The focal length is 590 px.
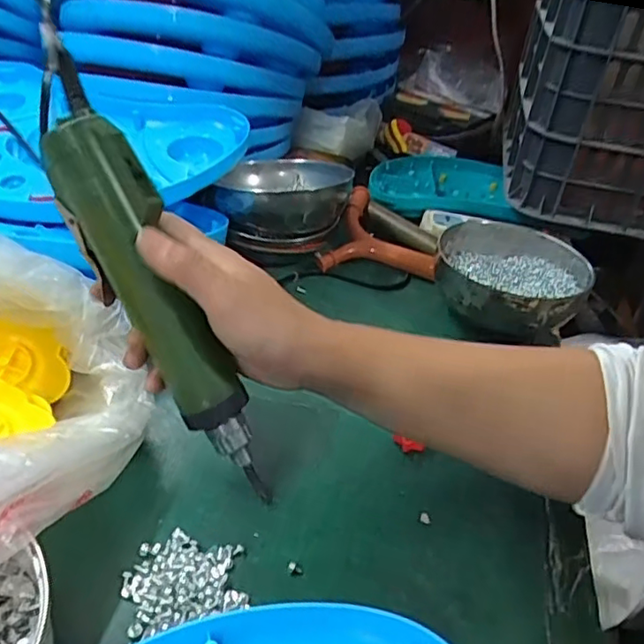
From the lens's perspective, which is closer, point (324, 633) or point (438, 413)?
point (324, 633)

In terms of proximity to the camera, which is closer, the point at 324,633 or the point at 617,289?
the point at 324,633

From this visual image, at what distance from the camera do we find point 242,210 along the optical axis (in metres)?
0.55

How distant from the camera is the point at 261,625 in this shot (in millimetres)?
272

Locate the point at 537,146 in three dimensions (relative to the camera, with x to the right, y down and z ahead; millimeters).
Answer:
(205, -167, 564)

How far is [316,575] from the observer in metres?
0.34

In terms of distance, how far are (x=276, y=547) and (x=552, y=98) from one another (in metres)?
0.44

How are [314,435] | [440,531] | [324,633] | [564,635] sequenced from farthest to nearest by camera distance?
[314,435], [440,531], [564,635], [324,633]

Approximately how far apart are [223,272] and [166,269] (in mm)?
31

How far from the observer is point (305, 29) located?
548 millimetres

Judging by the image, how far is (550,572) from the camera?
36.2cm

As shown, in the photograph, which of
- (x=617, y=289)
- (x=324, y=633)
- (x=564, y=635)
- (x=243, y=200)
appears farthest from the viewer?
(x=617, y=289)

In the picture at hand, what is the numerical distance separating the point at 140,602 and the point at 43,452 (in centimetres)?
9.5

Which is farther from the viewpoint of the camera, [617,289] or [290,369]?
[617,289]

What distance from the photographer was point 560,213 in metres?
0.60

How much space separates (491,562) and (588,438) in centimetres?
9.9

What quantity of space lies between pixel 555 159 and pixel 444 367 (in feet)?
1.03

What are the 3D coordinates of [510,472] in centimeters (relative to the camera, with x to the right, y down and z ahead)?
(11.3, 9.0, 35.7)

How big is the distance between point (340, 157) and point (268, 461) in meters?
0.38

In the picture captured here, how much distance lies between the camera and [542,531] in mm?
383

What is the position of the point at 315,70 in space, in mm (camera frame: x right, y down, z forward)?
(-6, -262, 616)

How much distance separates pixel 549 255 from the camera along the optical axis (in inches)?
22.52

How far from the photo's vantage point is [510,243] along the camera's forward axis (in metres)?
0.58
